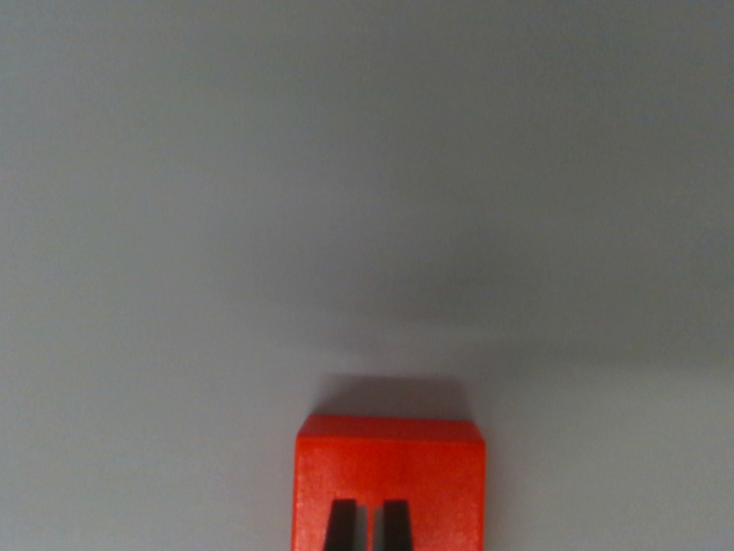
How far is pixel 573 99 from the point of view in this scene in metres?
0.17

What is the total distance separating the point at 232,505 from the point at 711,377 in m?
0.12

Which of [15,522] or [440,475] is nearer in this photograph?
[440,475]

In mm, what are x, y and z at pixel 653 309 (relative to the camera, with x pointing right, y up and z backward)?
(71, -8, -176)

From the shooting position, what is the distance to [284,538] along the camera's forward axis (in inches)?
7.08

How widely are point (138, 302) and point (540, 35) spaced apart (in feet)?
0.39

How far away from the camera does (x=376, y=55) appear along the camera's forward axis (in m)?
0.18

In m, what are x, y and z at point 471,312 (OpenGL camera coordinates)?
(0.026, -0.009, -0.177)

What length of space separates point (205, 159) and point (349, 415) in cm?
7.4

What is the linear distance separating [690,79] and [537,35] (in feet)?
0.13

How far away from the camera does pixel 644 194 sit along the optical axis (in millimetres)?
175

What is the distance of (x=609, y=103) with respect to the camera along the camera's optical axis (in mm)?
175

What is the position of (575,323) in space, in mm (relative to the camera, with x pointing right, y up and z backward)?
(52, -12, -176)

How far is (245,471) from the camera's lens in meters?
0.18

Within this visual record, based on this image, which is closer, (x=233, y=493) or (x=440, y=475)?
(x=440, y=475)

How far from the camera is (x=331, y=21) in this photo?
176mm

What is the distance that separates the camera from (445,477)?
0.522 feet

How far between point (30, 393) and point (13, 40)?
8.8 cm

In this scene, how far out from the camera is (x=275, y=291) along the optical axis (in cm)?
17.8

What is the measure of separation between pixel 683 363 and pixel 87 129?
15.9 cm
